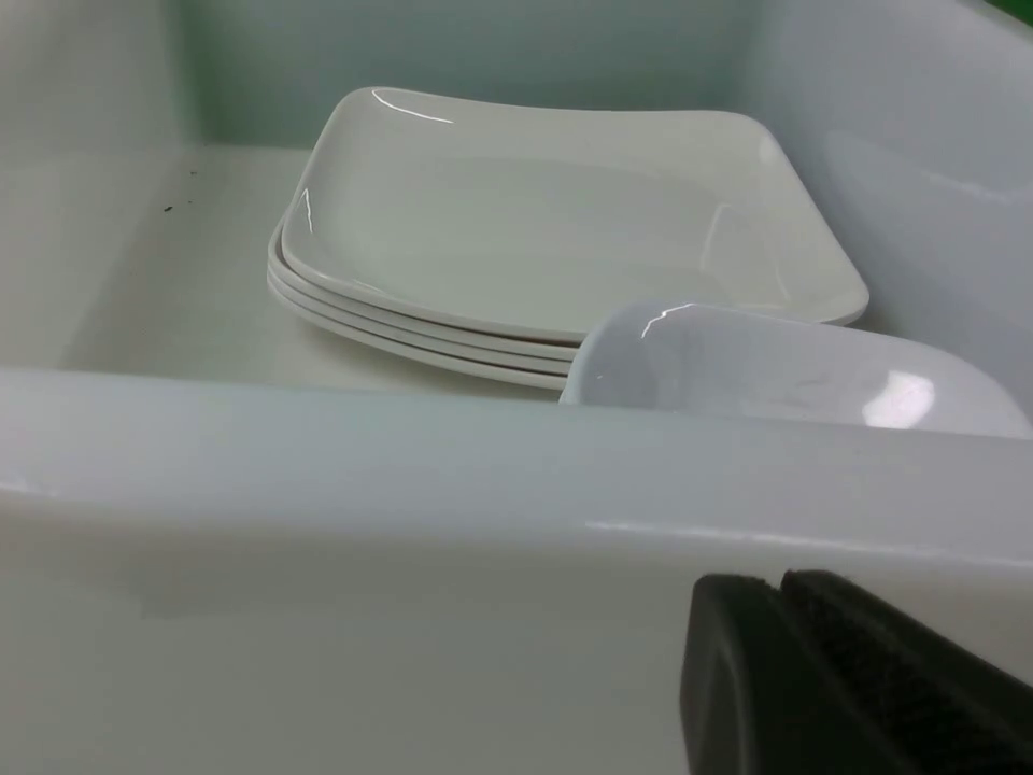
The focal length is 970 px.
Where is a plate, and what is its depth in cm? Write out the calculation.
Location: (499, 219)
Opposite edges: (292, 203), (836, 241)
Apparent size = √((836 − 292)² + (241 − 203)²) = 545 px
Real size ≈ 23.5 cm
Depth = focal length × real size ÷ apparent size = 970 × 23.5 ÷ 545 = 41.8 cm
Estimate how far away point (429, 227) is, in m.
0.443
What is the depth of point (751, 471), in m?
0.134
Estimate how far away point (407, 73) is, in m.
0.551
